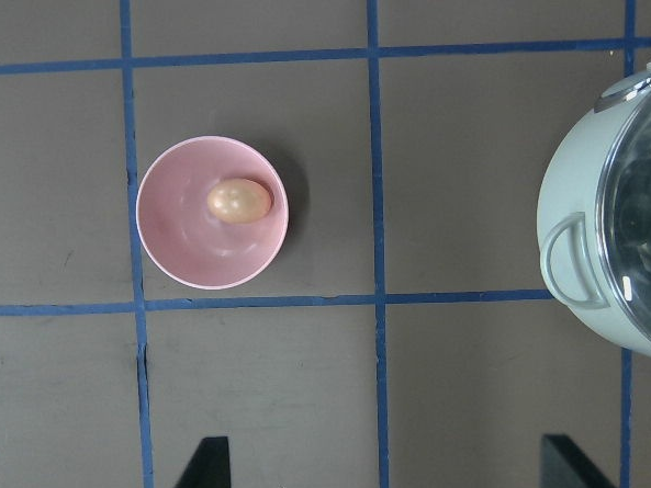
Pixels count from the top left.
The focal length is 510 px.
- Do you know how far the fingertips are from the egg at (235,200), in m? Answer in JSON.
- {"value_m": 0.339}
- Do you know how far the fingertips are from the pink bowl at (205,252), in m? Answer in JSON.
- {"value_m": 0.370}
